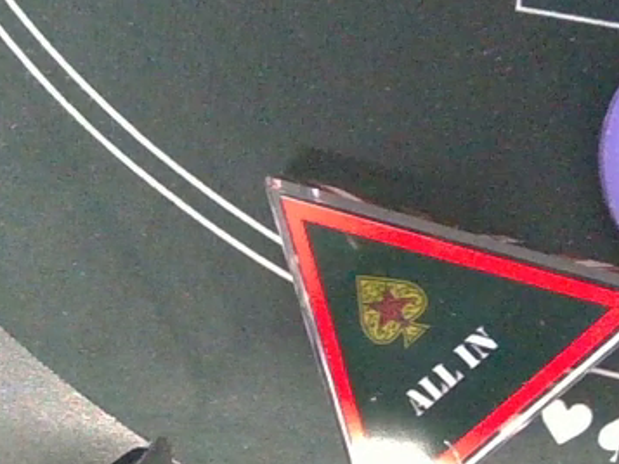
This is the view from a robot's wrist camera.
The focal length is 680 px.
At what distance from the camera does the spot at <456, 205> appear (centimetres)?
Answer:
11.7
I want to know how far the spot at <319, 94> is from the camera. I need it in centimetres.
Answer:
12.0
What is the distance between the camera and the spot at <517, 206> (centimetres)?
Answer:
11.4
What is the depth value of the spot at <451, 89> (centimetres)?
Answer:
11.4
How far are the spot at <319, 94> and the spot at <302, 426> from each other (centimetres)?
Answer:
6.2
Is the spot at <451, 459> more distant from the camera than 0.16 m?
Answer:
No
